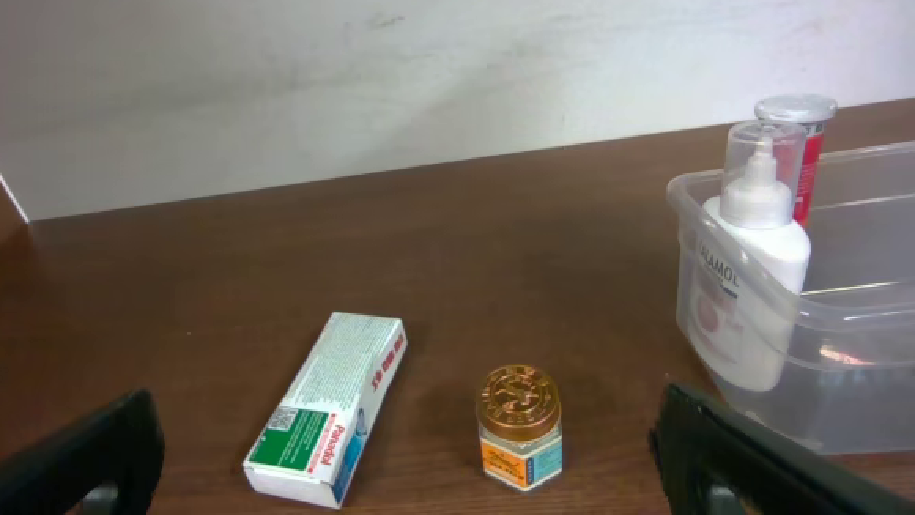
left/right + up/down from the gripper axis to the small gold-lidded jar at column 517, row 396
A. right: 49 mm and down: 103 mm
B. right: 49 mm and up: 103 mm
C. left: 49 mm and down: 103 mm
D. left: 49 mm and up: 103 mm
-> A. right: 49 mm and down: 103 mm
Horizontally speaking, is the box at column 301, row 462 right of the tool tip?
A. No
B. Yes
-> A. No
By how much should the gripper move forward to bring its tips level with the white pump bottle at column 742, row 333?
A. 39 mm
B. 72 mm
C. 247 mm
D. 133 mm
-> D. 133 mm
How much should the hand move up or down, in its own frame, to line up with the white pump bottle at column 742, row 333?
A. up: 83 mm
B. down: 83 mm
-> B. down: 83 mm
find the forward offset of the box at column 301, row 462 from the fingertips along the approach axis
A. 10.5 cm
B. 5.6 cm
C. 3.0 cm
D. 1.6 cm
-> A. 10.5 cm
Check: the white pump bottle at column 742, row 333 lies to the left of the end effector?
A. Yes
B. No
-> B. No
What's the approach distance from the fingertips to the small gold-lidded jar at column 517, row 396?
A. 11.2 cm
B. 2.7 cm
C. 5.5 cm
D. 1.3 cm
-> A. 11.2 cm
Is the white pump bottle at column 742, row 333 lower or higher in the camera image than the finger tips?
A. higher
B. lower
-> A. higher
